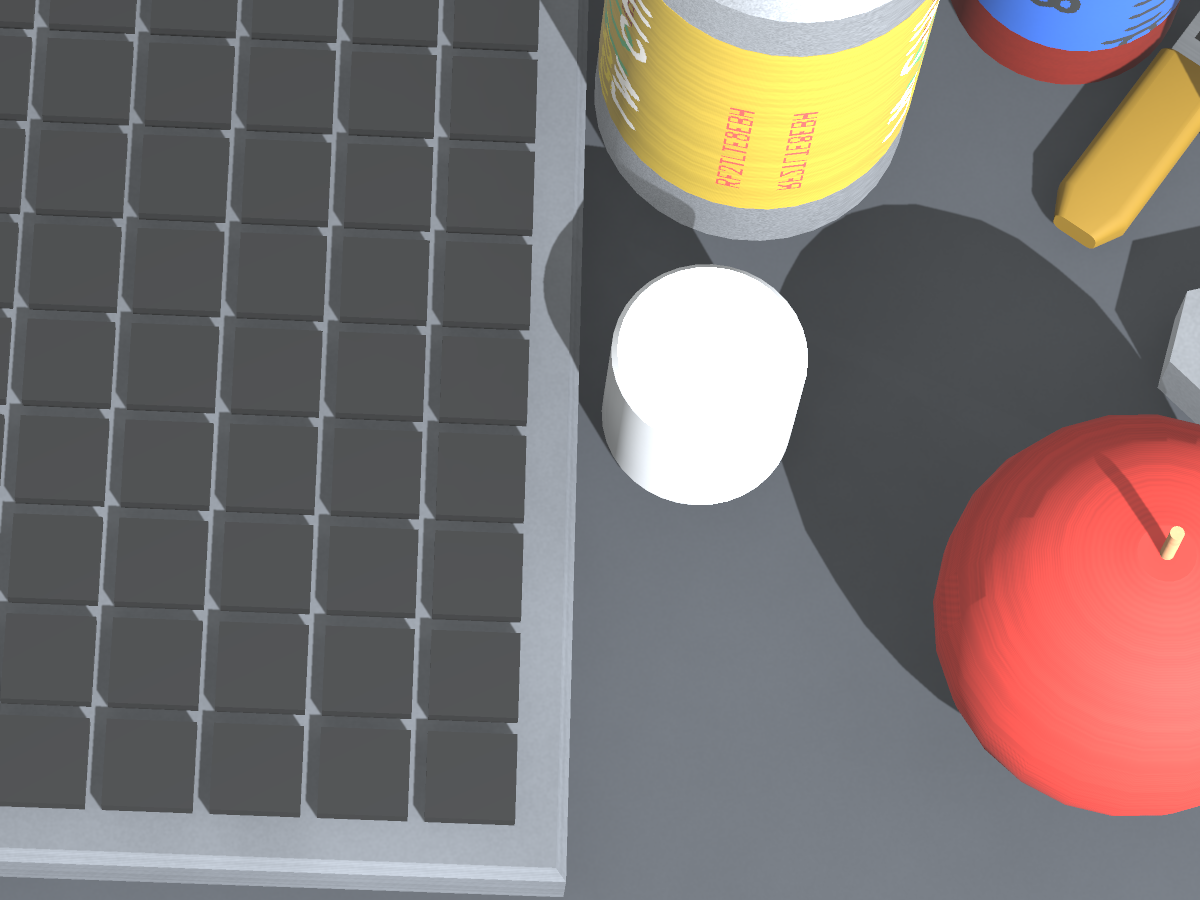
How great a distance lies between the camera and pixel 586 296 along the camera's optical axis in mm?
872

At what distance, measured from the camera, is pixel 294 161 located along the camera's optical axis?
0.859 meters

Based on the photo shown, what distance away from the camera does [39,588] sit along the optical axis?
2.713 ft

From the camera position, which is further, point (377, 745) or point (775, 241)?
point (775, 241)

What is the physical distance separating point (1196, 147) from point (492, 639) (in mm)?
174

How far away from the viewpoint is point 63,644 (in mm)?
823

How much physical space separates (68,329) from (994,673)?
0.598ft

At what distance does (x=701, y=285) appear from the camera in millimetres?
839

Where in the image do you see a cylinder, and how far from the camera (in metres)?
(703, 384), 0.832 metres

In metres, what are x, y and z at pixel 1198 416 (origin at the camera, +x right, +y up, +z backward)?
(0.112, 0.006, -0.866)

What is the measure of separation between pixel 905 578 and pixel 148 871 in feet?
0.494

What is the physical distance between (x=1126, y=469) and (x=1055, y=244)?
93mm

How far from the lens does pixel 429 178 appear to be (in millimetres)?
860

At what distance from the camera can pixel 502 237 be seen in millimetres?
860

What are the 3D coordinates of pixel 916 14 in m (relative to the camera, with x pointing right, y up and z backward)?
(0.056, 0.076, -0.810)

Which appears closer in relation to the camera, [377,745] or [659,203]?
[377,745]

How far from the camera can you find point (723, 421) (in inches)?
32.65

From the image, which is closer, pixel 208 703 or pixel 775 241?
pixel 208 703
